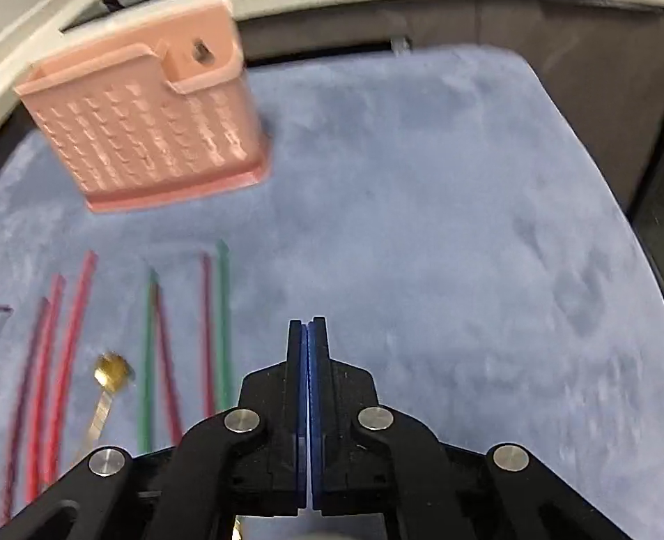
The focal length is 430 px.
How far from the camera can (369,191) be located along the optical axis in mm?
341

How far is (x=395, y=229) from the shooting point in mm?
315

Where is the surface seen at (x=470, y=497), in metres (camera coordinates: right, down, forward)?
(0.025, 0.041, 0.067)

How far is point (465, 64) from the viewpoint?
0.44 m

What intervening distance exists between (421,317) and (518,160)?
0.17 metres

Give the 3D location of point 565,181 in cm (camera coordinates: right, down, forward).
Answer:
(19.7, -7.0, 32.0)

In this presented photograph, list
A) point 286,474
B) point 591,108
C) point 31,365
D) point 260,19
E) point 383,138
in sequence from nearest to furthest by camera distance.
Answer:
point 286,474
point 31,365
point 383,138
point 260,19
point 591,108

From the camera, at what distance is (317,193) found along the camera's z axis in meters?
0.35

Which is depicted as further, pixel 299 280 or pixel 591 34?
pixel 591 34

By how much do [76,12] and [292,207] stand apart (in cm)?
86.8

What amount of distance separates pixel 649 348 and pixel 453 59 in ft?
1.23

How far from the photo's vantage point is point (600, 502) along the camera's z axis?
18.3 centimetres

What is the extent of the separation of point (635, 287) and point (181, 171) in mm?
370

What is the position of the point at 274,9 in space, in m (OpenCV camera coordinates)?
(-0.085, -0.398, 0.574)

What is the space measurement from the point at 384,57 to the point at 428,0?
22.9 centimetres

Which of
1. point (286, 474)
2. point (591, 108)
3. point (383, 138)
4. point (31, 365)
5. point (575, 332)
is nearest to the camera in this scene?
point (286, 474)

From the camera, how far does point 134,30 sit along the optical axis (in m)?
0.29

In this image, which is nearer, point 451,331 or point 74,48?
point 451,331

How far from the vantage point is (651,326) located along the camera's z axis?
0.776 feet

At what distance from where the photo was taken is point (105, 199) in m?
0.36

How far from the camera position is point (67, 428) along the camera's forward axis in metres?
0.25

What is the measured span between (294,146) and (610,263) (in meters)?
0.29
